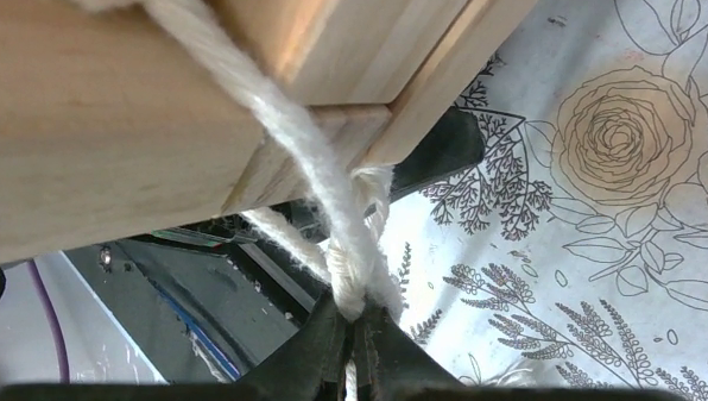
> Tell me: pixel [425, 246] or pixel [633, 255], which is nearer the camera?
Pixel [633, 255]
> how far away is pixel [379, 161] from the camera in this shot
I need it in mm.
About 86 millimeters
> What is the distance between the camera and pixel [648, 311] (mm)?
About 149 millimeters
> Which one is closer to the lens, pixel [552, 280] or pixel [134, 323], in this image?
Pixel [552, 280]
